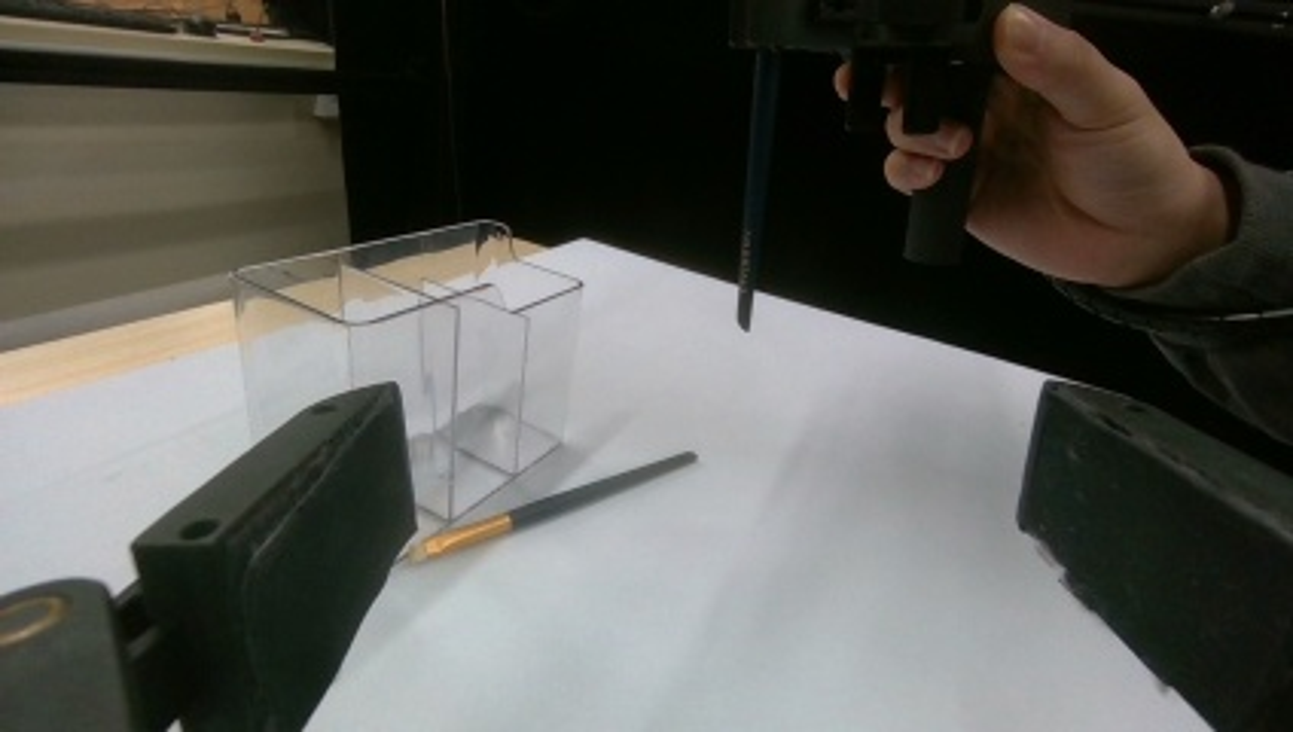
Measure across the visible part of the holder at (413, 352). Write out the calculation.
True span ≈ 13.2 cm
Edge pixels: (248, 402), (574, 356)
Span in pixels = √((574 − 248)² + (402 − 356)²) = 329 px
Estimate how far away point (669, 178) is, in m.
1.224
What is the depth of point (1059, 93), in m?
0.229
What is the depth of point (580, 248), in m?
0.636
